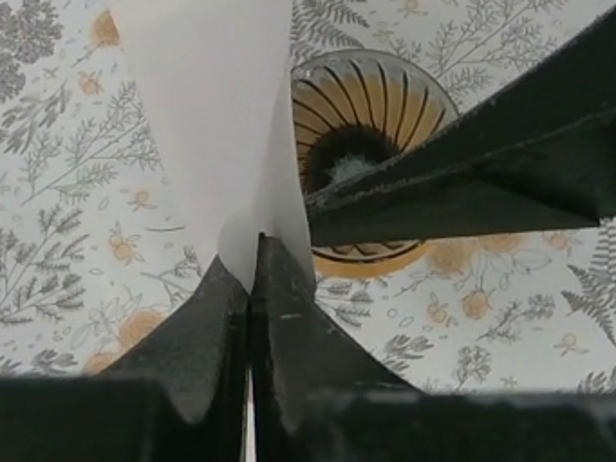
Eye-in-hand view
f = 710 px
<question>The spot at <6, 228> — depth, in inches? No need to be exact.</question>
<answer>21 in</answer>
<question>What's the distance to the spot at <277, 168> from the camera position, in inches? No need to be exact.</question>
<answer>5 in</answer>
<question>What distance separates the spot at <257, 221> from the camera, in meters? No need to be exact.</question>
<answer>0.13 m</answer>
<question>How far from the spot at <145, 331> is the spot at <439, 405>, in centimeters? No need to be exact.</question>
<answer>50 cm</answer>
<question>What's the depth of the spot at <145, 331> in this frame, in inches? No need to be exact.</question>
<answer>20 in</answer>
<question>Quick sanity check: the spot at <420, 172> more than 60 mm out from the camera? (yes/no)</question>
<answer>yes</answer>
